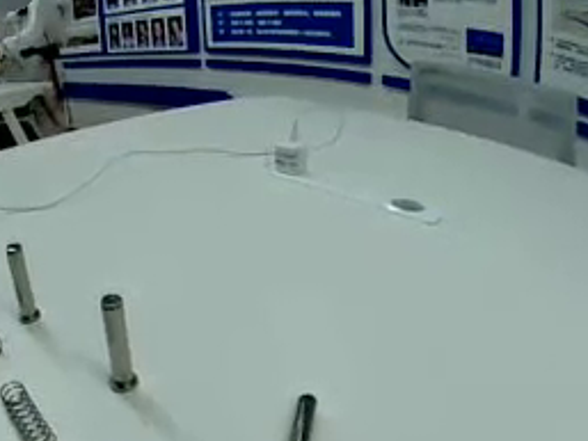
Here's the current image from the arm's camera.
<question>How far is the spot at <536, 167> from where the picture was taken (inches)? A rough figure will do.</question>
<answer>33 in</answer>
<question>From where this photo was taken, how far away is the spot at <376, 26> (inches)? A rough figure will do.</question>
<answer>89 in</answer>
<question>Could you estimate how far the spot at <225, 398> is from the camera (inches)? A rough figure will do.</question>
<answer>10 in</answer>
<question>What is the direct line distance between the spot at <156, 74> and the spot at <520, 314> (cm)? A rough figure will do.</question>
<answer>341 cm</answer>
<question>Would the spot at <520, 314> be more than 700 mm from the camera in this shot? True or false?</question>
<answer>False</answer>
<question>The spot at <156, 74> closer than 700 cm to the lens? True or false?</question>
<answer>True</answer>
